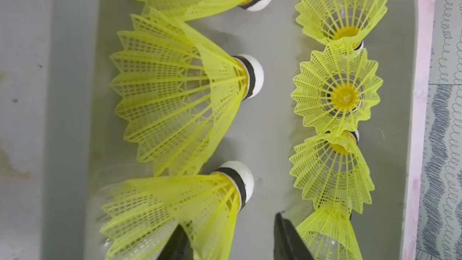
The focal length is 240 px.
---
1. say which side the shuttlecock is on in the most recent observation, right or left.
Right.
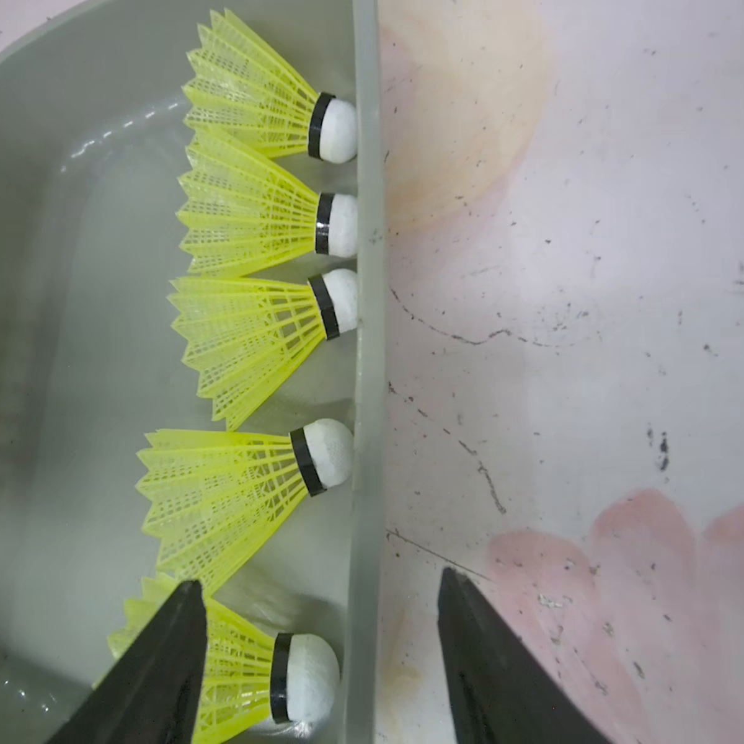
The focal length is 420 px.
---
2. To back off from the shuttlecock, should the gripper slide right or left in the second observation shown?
Right.
